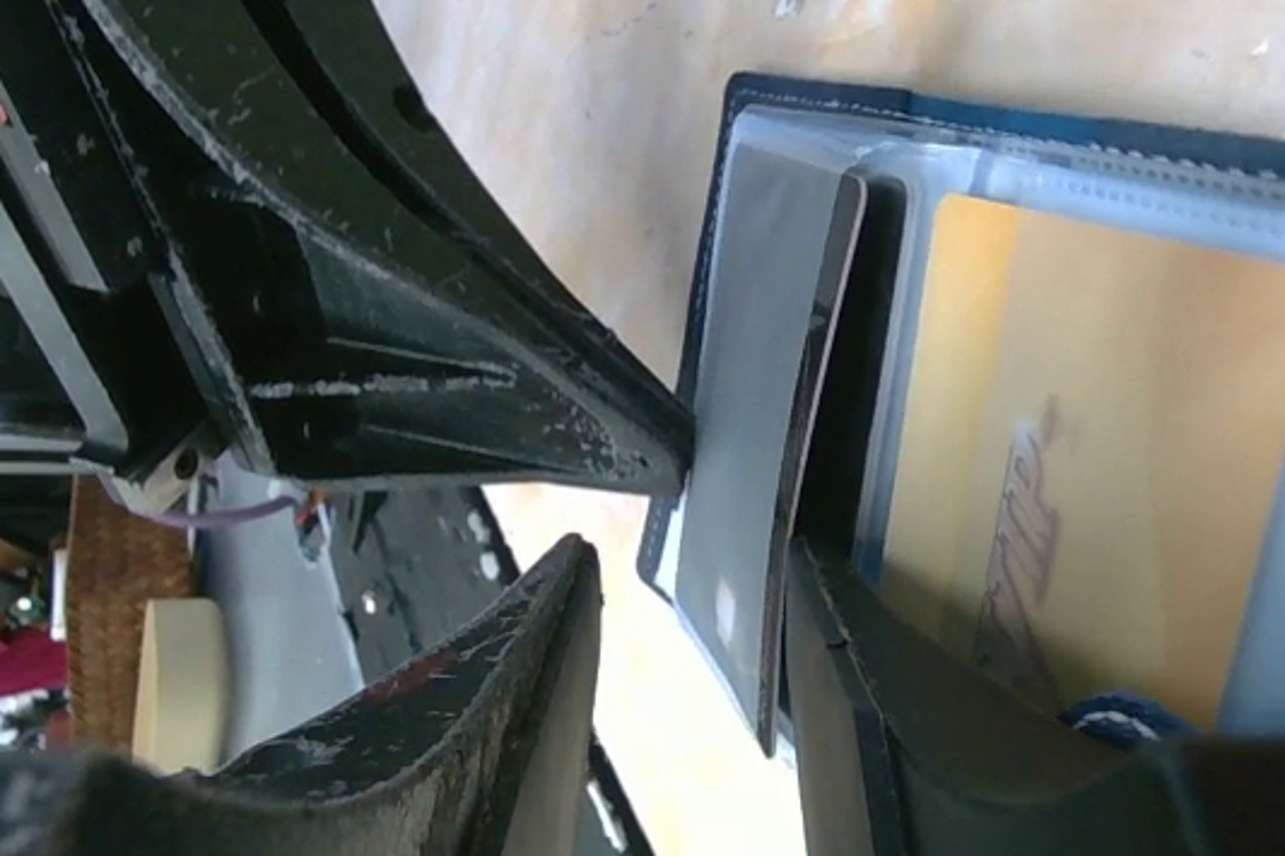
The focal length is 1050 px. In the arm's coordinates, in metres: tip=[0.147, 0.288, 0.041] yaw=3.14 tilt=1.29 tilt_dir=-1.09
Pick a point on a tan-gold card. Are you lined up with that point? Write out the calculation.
Tan-gold card: pixel (1110, 341)
Where the gripper would land if it went straight down: (865, 555)
Error right in the picture ≈ 0.060 m
Error up in the picture ≈ 0.022 m
Picture right, in the arm's axes = (cos(yaw), sin(yaw)) = (cos(3.14), sin(3.14)) = (-1.000, 0.002)
Picture up, in the arm's axes = (-sin(yaw), cos(yaw)) = (-0.002, -1.000)
Move = error right × picture right + error up × picture up = 0.060 × (-1.000, 0.002) + 0.022 × (-0.002, -1.000) = (-0.060, -0.022) m
New position = tip + move = (0.147, 0.288) + (-0.060, -0.022) = (0.087, 0.266) m
Distance to move = √((-0.060)² + (-0.022)²) = 0.064 m
Lined up (within 0.02 m)? 0.064 ≥ 0.02, so no
